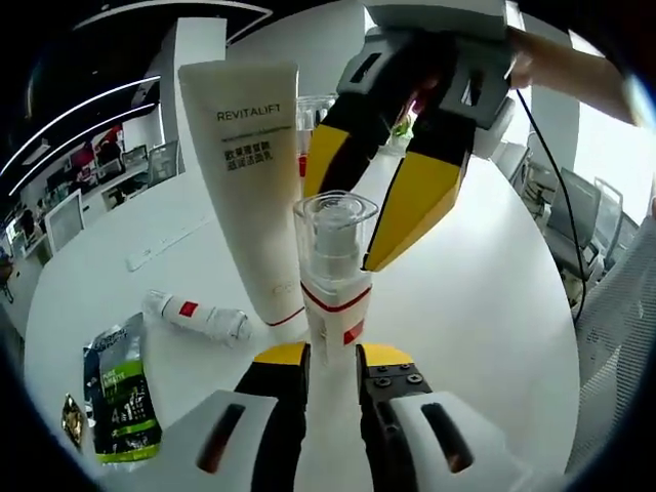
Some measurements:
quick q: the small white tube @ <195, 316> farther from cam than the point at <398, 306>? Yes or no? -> No.
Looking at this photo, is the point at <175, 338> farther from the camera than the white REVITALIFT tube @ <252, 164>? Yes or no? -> Yes.
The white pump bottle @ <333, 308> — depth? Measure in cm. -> Approximately 9.0 centimeters.
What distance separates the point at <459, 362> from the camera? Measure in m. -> Approximately 0.131 meters.
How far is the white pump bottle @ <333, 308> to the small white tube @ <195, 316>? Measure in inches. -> Approximately 5.0 inches.
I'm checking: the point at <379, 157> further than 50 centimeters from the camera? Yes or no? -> Yes.
